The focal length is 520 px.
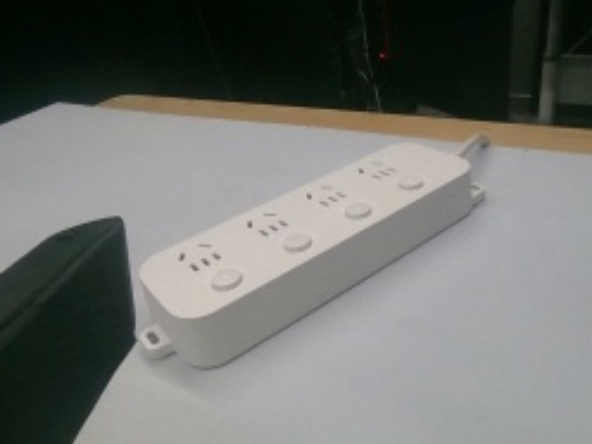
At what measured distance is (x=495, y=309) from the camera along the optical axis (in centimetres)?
25.2

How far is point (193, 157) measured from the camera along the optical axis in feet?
1.54

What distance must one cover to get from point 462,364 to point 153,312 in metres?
0.15

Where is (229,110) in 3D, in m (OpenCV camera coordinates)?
(-0.080, -0.135, 0.619)

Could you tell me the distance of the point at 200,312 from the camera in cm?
23.0

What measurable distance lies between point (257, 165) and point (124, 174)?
0.395 feet

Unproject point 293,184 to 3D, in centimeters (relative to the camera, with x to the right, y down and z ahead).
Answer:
(-0.2, -3.0, 39.9)

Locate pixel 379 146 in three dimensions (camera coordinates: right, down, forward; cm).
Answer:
(7.1, -6.5, 43.9)

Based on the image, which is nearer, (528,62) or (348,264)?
(348,264)

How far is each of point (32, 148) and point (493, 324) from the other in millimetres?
497

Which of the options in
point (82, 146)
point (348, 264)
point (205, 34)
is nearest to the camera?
point (348, 264)

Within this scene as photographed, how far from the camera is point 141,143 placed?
1.707ft

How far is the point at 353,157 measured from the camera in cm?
42.4

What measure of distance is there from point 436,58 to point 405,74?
8.31 inches

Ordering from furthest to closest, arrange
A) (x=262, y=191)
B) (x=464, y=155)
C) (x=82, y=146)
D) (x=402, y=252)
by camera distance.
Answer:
(x=82, y=146) > (x=262, y=191) > (x=464, y=155) > (x=402, y=252)

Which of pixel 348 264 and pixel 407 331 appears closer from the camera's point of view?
pixel 407 331

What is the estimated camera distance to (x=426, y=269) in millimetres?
285

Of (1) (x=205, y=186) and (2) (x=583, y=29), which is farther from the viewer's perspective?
(2) (x=583, y=29)

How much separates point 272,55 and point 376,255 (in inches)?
59.43

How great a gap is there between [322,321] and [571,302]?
0.401 ft

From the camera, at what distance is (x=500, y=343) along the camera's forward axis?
0.767 ft

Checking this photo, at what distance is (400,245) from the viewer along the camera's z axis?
293 millimetres

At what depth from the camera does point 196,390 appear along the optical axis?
233 mm
